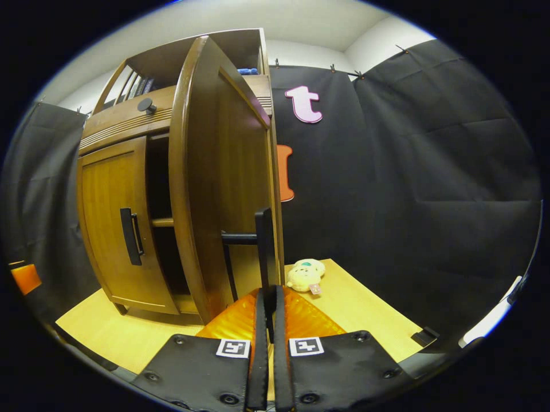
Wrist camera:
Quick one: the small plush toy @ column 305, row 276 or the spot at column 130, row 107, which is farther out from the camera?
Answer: The small plush toy @ column 305, row 276, it's more distant.
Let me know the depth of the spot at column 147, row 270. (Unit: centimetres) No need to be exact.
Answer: I'd say 34 cm.
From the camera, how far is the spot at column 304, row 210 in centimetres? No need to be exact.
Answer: Close to 101 cm.
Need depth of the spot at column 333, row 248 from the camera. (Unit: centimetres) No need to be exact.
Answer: That's 103 cm.
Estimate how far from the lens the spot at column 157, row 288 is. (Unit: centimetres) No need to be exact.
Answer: About 35 cm from the camera.
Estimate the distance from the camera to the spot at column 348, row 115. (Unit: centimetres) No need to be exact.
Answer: It's 95 cm away.
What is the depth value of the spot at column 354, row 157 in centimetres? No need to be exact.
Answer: Depth: 98 cm.
